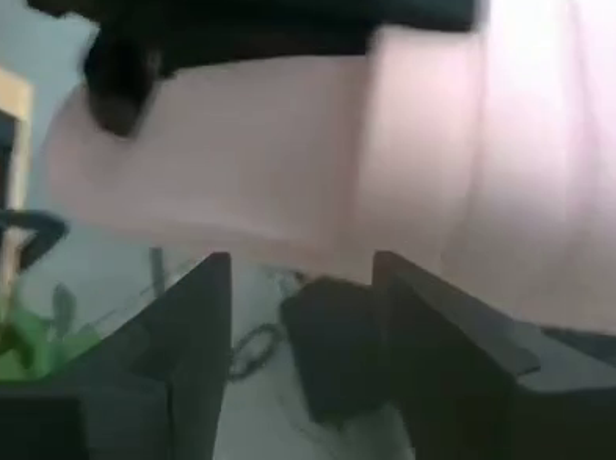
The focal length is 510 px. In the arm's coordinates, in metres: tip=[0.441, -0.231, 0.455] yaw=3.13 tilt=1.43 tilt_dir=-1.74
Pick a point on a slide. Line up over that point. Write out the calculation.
Slide: at (500, 146)
Where the gripper would land: below the image
Gap right in the image ≈ 0.014 m
Gap up in the image ≈ 0.016 m
Image right, in the arm's axes = (cos(yaw), sin(yaw)) = (cos(3.13), sin(3.13)) = (-1.000, 0.012)
Image up, in the arm's axes = (-sin(yaw), cos(yaw)) = (-0.012, -1.000)
Move = gap right × image right + gap up × image up = 0.014 × (-1.000, 0.012) + 0.016 × (-0.012, -1.000) = (-0.014, -0.016) m
New position = tip + move = (0.441, -0.231) + (-0.014, -0.016) = (0.427, -0.247) m
Length of the move = √((-0.014)² + (-0.016)²) = 0.021 m
Already lined up (within 0.02 m)? 0.021 ≥ 0.02, so no
